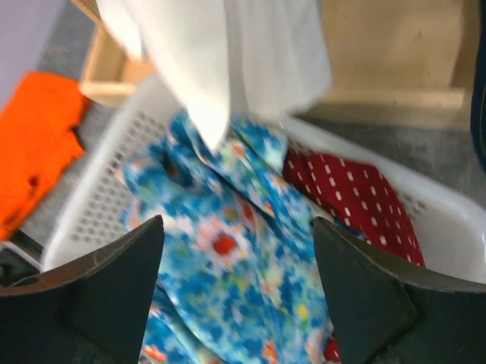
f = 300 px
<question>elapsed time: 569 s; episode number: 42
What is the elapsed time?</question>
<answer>The elapsed time is 569 s.</answer>
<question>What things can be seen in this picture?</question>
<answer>A blue floral cloth and a dark red cloth in a white basket, a white cloth, an orange item, a light brown box-like object and two dark gripper fingers.</answer>
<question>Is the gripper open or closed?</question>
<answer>It is open.</answer>
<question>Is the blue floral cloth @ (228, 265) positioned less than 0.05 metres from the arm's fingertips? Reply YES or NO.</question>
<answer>NO</answer>
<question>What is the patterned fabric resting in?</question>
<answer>It is resting in a white basket with small holes in its side.</answer>
